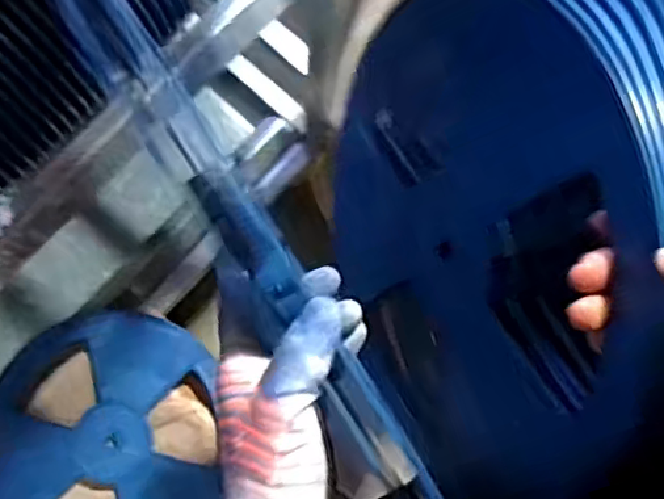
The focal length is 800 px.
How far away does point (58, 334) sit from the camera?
3.238ft

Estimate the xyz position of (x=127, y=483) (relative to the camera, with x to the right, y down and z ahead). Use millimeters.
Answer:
(-250, 287, 958)

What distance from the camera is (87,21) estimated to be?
0.944m

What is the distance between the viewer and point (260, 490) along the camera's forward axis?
0.370m

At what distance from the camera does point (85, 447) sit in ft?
3.159

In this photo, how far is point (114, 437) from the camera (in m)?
0.964

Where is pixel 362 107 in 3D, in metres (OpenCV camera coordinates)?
(0.021, -0.099, 0.565)

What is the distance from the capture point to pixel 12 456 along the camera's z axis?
3.155 feet

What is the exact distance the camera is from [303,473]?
37.6cm

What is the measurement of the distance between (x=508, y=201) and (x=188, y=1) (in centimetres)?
66.6

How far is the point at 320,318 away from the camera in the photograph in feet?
1.248

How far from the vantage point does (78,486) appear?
3.130ft

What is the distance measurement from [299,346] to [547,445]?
0.173 metres

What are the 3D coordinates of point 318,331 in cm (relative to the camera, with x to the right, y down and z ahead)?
(-0.7, 3.9, 37.9)

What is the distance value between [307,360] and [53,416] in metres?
0.696
